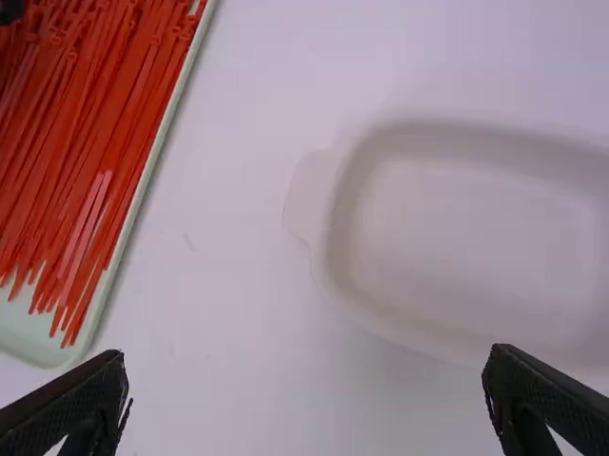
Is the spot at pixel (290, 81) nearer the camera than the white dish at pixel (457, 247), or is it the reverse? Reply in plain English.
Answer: The white dish at pixel (457, 247) is closer.
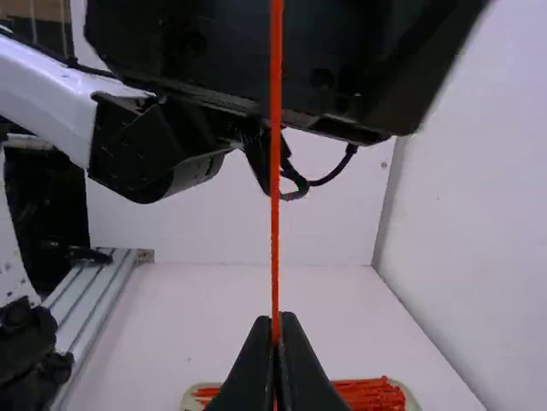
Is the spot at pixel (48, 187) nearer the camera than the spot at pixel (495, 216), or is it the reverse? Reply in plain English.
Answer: The spot at pixel (495, 216) is closer.
